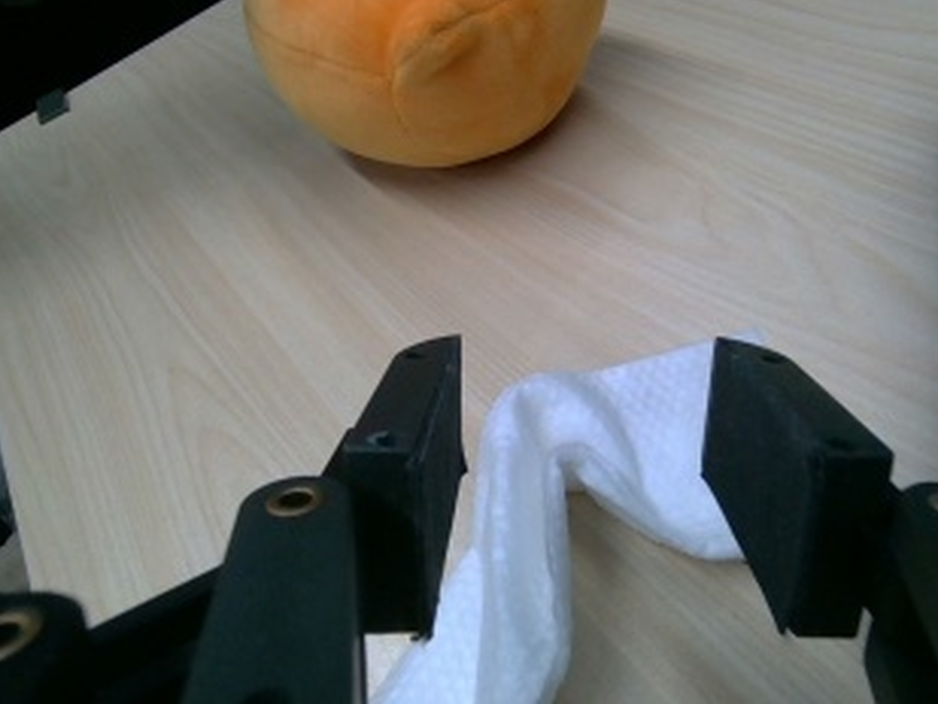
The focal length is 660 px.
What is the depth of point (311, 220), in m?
0.29
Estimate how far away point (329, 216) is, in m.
0.29
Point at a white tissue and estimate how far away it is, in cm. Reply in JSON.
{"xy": [596, 432], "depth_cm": 17.1}
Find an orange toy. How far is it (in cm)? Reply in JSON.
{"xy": [426, 65], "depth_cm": 21.4}
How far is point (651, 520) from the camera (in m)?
0.15
